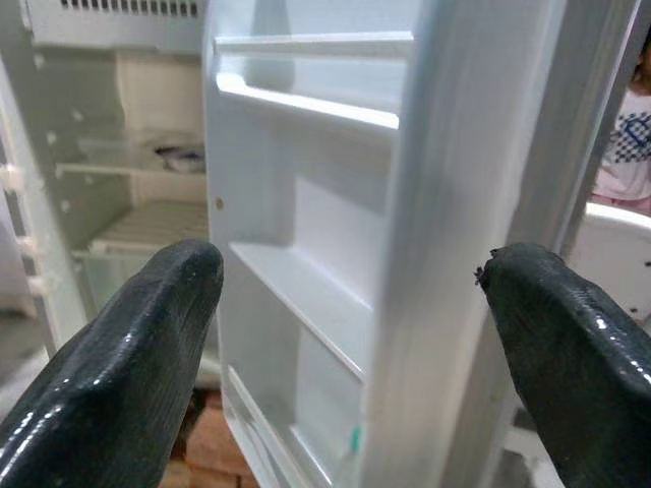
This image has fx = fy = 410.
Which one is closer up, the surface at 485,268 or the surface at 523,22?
surface at 485,268

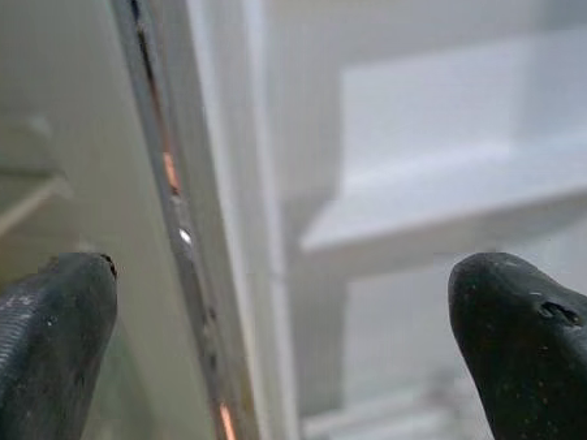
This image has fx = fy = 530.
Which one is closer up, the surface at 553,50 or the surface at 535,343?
surface at 535,343

